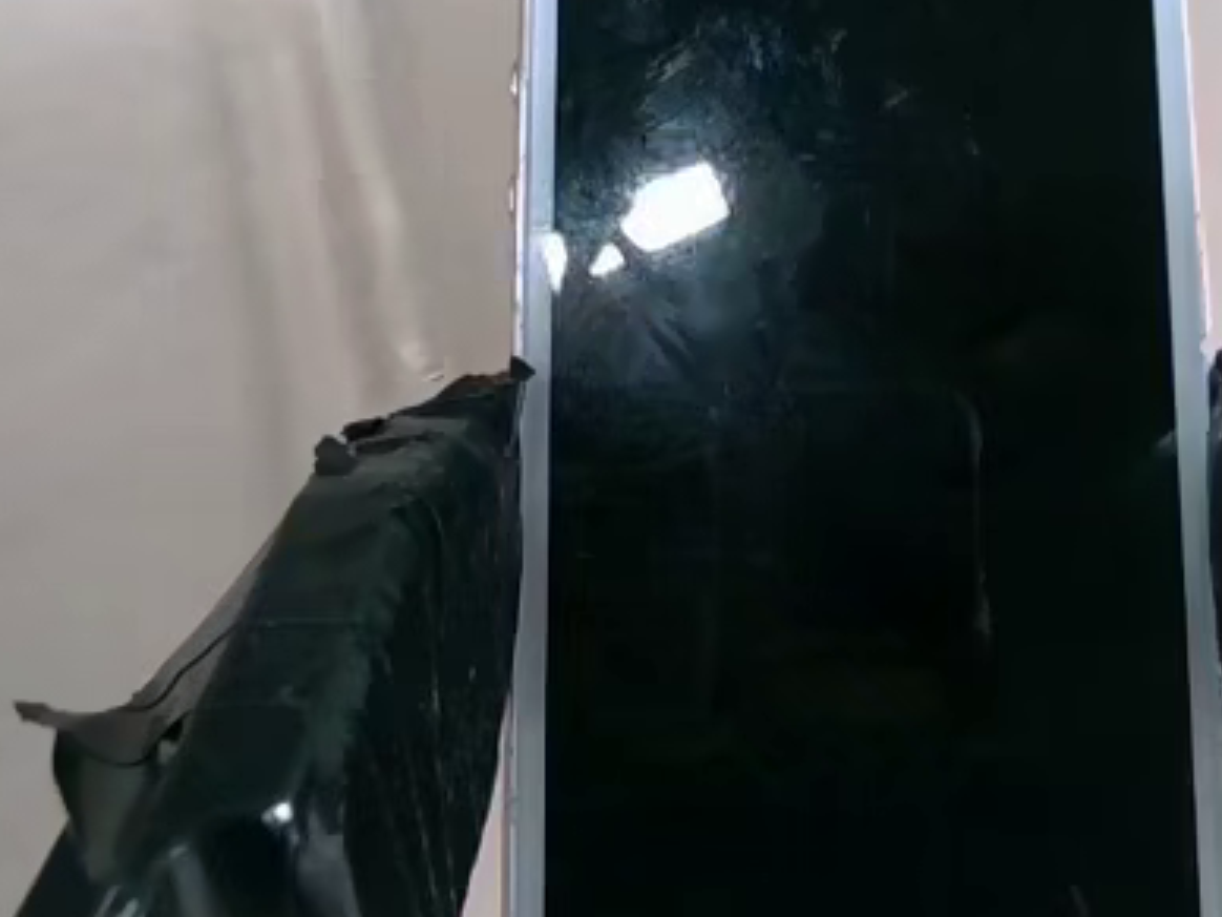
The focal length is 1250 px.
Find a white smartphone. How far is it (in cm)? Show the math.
Position in the image: (867, 770)
Opposite edges: (526, 421), (1203, 411)
Size in pixels = √((1203 − 526)² + (421 − 411)²) = 677 px
Real size ≈ 5.2 cm
Distance from the camera = focal length × real size ÷ size in pixels = 1250 × 5.2 ÷ 677 = 9.6 cm
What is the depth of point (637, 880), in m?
0.09
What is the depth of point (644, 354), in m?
0.10
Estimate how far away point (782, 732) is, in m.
0.09
